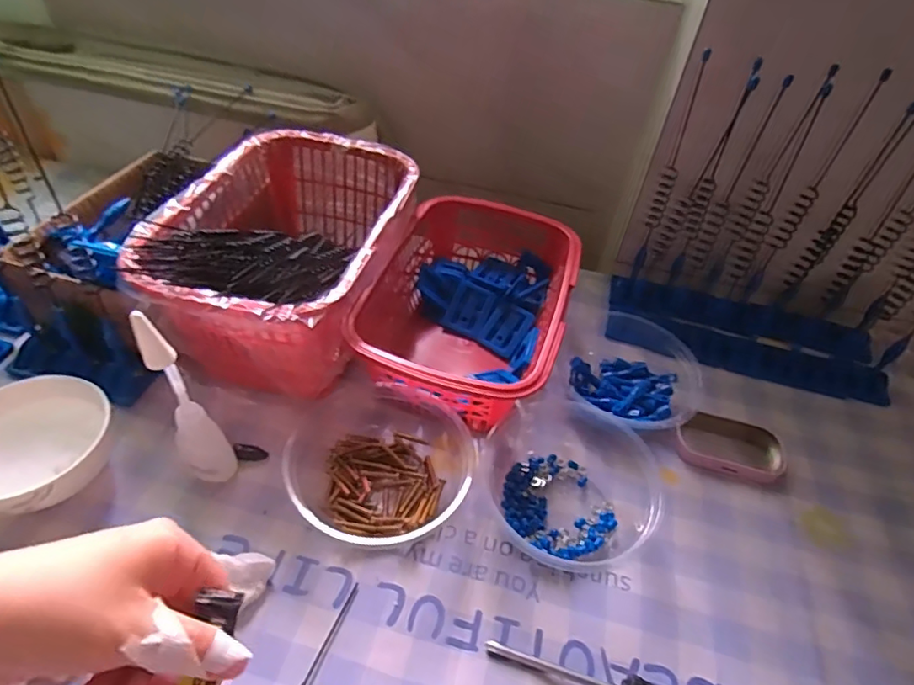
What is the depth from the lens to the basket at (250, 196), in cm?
43.9
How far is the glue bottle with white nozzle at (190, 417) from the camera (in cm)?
31.6
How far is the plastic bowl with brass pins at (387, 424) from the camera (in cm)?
37.1
